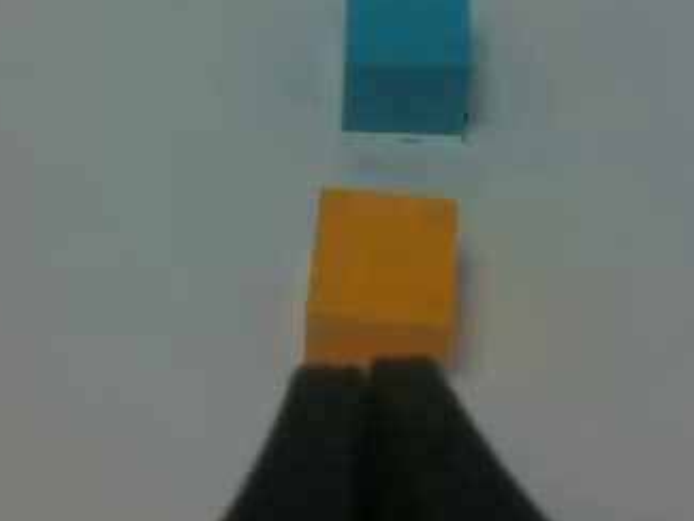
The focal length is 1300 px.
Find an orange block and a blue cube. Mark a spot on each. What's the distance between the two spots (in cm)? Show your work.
Orange block: pixel (385, 257), depth: about 36.3 cm
Blue cube: pixel (408, 37), depth: about 41.0 cm
Difference in the image plane: about 6.5 cm
Depth difference = 41.0 - 36.3 = 4.7 cm
Distance = sqrt(difference in the image plane^2 + depth difference^2) = sqrt(6.5^2 + 4.7^2) = 8.0 cm
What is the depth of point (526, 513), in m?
0.089
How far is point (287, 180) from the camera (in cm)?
42.0
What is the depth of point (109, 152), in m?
0.423
